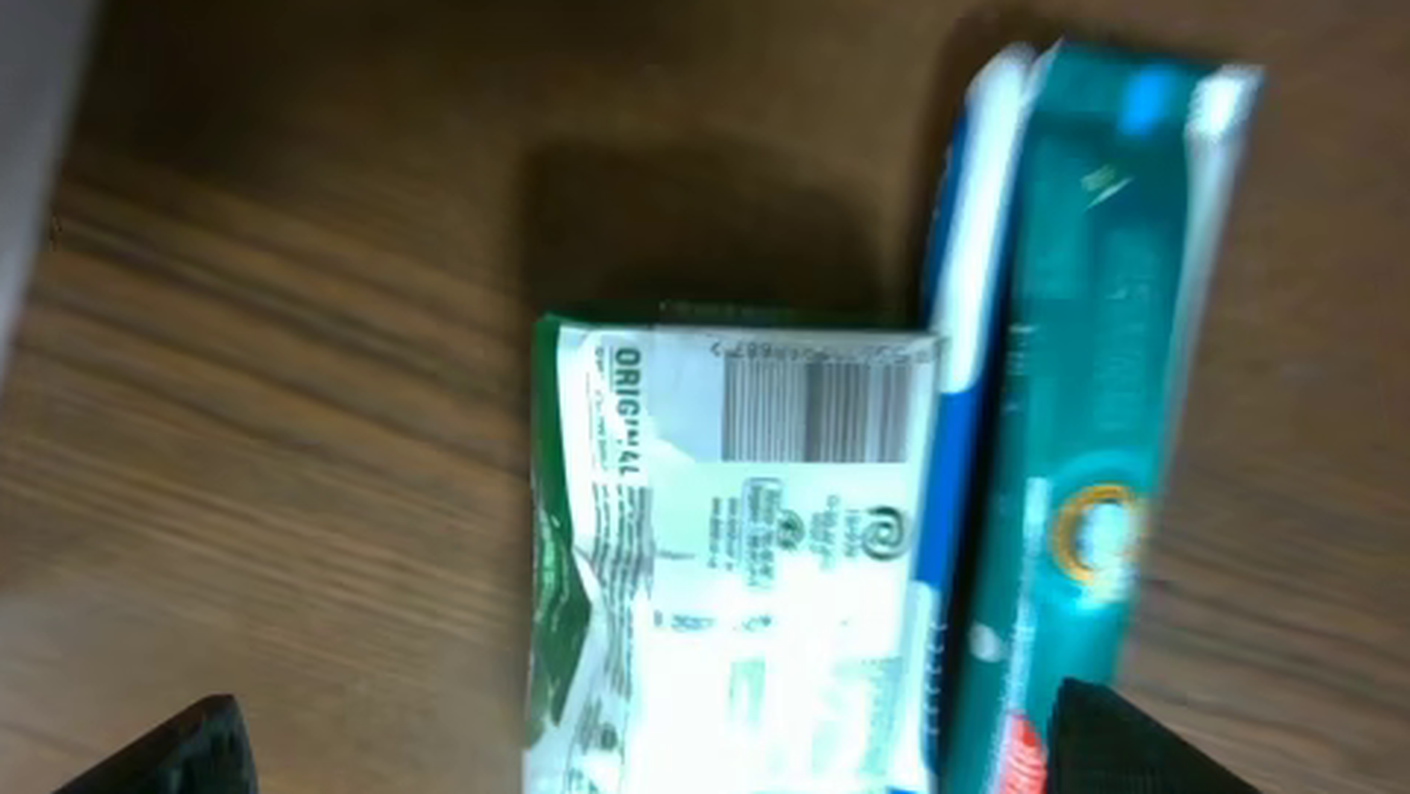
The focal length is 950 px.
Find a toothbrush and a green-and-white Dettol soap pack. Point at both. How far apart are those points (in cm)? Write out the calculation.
Toothbrush: at (971, 209), depth: about 14.0 cm
Green-and-white Dettol soap pack: at (731, 438), depth: about 12.5 cm
Offset in the image plane: about 5.0 cm
Depth offset = 14.0 - 12.5 = 1.5 cm
Total distance = sqrt(offset in the image plane^2 + depth offset^2) = sqrt(5.0^2 + 1.5^2) = 5.2 cm
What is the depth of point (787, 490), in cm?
12.6
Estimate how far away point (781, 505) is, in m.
0.13
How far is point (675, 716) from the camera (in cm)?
13.3
